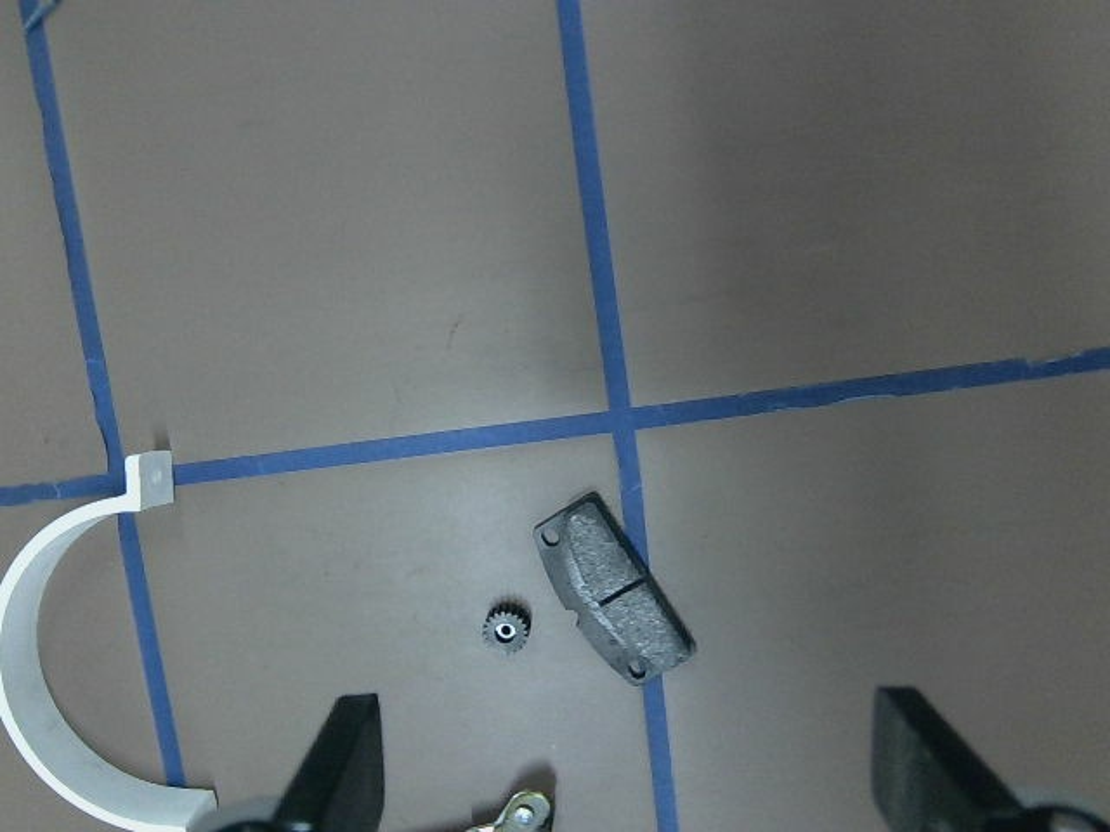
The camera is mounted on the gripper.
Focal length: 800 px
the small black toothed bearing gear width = 21 millimeters
